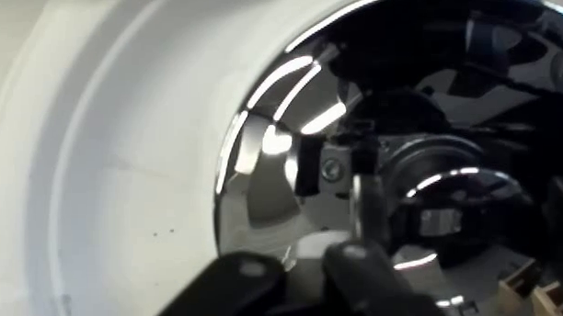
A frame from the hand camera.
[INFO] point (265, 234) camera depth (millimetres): 196
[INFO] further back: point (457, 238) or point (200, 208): point (200, 208)
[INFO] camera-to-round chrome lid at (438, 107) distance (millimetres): 178
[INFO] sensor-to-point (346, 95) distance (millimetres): 182
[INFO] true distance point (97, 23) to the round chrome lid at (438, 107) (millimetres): 90
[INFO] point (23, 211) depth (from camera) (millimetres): 187
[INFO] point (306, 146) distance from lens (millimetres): 187
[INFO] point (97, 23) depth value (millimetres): 171
